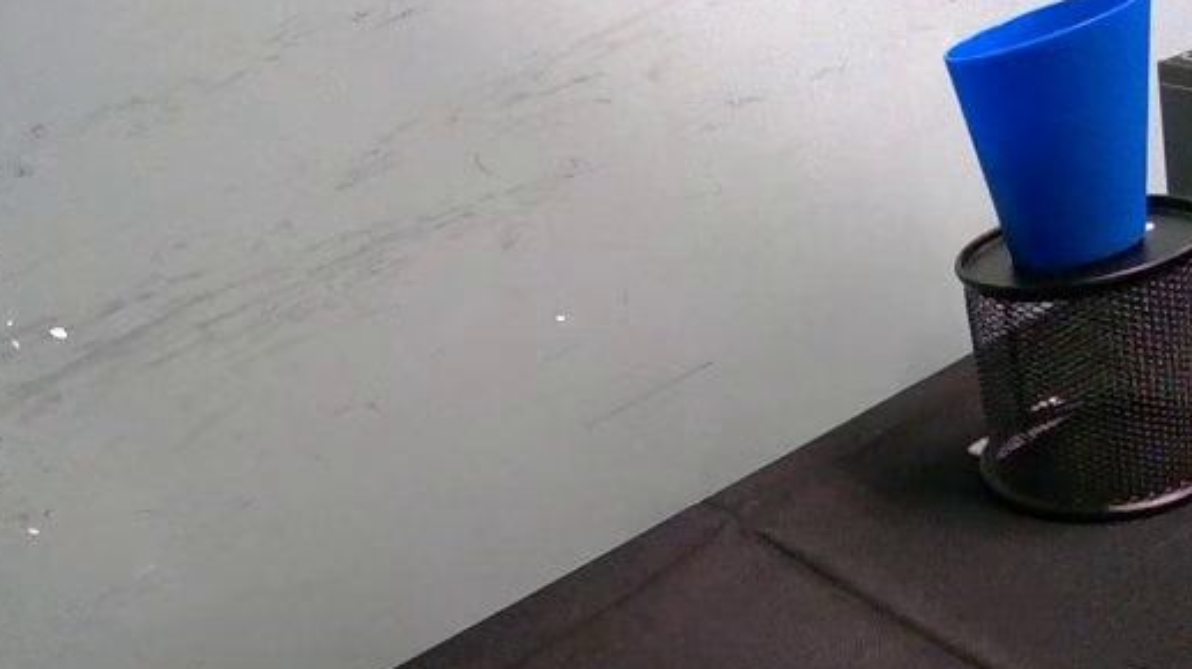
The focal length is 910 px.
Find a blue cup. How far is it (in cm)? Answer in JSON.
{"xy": [1052, 81], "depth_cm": 29.4}
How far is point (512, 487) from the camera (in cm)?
74.5
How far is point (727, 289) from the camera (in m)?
0.744
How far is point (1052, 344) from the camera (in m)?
0.330
